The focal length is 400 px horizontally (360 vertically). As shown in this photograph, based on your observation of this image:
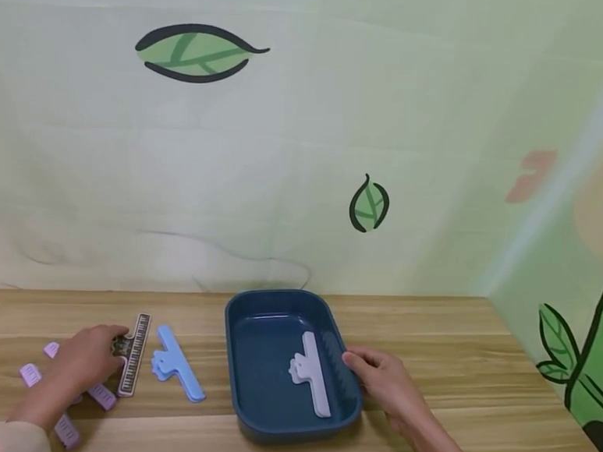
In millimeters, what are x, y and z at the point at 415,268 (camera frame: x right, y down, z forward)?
(201, 83, 734)

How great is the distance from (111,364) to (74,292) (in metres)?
0.231

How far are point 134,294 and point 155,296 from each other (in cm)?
3.7

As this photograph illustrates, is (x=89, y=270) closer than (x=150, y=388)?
No

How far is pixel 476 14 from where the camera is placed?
1.482 feet

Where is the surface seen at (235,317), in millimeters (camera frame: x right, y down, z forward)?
(-105, 162, 642)

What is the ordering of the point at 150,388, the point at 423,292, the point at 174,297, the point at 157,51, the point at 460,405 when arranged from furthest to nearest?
the point at 423,292, the point at 174,297, the point at 460,405, the point at 150,388, the point at 157,51

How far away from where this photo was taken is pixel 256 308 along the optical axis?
0.644 meters

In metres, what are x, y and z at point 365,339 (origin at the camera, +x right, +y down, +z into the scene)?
(0.105, 0.211, 0.689)

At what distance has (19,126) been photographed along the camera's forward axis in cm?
45.8

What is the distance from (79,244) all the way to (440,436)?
1.804 ft

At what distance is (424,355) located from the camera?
26.60 inches

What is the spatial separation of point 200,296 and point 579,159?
0.624 meters

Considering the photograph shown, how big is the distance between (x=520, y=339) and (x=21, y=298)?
851 millimetres

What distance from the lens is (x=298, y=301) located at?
673 millimetres

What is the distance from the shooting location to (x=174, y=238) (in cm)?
60.6

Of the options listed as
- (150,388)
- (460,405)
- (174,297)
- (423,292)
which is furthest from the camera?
(423,292)

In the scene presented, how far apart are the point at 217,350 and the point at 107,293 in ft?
0.745

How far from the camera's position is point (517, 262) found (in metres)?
0.725

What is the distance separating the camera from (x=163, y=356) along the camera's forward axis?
572 mm

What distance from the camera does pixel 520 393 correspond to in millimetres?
643

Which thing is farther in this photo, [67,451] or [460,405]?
[460,405]

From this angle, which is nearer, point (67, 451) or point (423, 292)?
point (67, 451)
